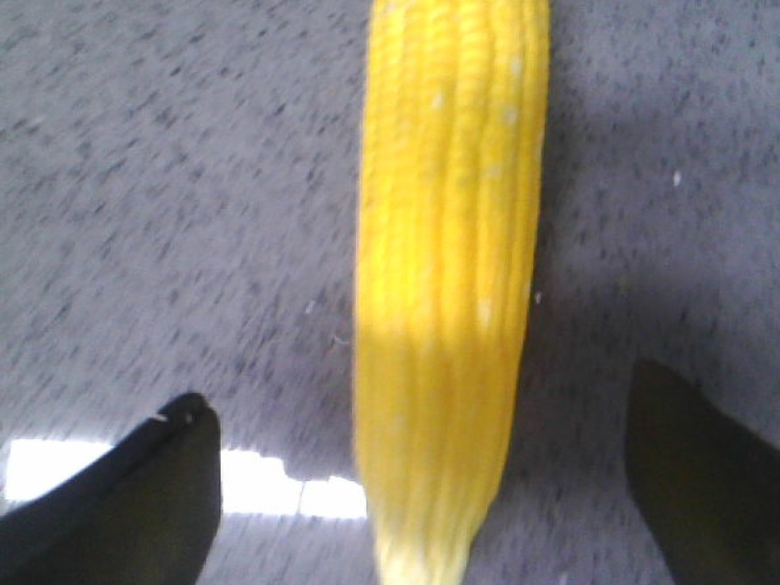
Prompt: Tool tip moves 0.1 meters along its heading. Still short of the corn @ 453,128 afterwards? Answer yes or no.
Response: no

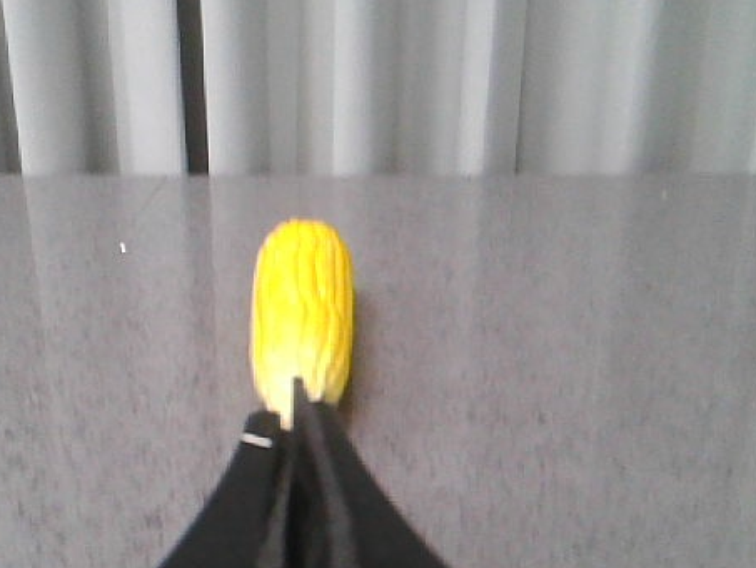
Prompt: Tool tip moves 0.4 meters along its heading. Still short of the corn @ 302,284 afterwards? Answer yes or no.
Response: no

